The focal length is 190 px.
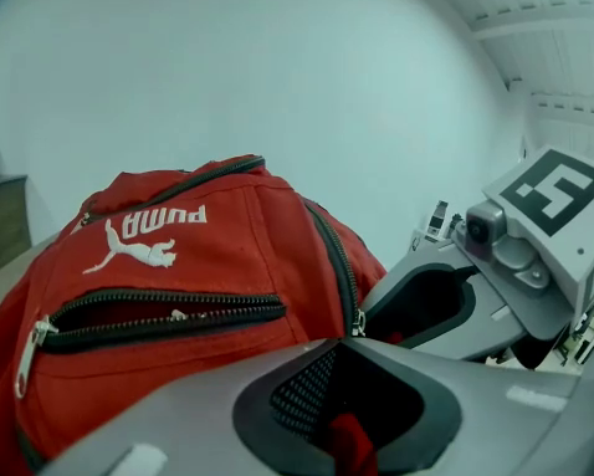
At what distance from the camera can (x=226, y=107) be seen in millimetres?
705

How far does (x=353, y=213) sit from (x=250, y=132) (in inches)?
26.48

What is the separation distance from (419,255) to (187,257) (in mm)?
166

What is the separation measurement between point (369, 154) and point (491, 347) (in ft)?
3.485

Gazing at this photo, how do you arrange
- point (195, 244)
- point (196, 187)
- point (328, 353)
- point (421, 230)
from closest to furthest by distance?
1. point (328, 353)
2. point (195, 244)
3. point (196, 187)
4. point (421, 230)

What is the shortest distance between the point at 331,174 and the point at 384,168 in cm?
34.4

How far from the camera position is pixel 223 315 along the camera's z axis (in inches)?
3.41

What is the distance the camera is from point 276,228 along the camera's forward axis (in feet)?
0.455

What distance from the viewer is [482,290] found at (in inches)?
2.86

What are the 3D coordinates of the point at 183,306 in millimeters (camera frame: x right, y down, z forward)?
(-56, 32, 84)

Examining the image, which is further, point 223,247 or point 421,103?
point 421,103

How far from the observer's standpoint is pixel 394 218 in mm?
1133

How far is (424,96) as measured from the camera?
0.860 m

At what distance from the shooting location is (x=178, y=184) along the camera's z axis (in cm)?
16.3

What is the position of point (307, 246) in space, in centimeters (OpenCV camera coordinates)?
(0.7, 0.6, 12.6)

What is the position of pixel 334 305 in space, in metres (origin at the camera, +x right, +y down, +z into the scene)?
(0.023, 0.041, 0.109)

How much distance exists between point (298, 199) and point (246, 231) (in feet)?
0.191

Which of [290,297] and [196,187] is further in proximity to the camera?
[196,187]

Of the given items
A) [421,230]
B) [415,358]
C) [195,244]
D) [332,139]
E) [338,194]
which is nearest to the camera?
[415,358]

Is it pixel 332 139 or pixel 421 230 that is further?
pixel 421 230

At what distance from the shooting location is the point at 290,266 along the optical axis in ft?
0.409

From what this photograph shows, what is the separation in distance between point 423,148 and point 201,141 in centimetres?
125.0

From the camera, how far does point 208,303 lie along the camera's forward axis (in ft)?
0.294
